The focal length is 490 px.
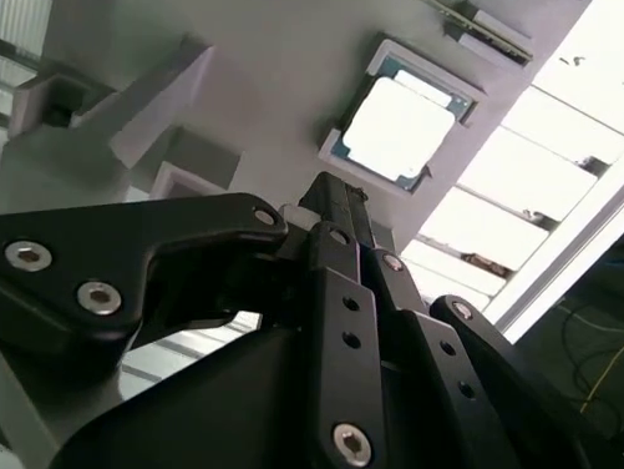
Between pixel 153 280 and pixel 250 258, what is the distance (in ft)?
0.076

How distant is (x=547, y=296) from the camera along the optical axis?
1.024 feet

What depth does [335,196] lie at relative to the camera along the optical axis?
0.490ft

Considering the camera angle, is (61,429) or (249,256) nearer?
(61,429)

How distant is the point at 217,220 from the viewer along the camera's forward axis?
10.2cm

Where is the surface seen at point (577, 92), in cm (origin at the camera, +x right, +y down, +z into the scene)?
(13.2, -7.0, 24.5)

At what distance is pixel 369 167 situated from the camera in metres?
0.249

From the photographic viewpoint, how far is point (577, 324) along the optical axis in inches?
54.69

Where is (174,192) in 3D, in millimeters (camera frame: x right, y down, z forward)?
(-66, -20, 235)

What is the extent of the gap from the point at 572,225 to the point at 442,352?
0.760 feet

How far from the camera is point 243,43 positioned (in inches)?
9.10

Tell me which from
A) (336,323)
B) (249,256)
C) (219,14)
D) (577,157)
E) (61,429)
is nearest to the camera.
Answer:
(61,429)

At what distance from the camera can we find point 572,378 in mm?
1517

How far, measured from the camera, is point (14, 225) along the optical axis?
0.242 ft

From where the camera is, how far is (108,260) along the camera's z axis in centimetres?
7.7

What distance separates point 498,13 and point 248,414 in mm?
215

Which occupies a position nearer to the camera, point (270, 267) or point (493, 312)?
point (270, 267)

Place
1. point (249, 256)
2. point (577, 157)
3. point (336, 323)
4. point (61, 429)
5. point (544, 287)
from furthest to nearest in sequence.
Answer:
point (544, 287)
point (577, 157)
point (249, 256)
point (336, 323)
point (61, 429)

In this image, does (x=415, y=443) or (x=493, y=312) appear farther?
(x=493, y=312)

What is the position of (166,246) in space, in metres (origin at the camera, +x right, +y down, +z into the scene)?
(-0.026, 0.002, 0.088)

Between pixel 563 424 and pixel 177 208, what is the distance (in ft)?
0.277

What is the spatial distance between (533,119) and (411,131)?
69mm

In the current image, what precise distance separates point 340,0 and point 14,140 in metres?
0.158
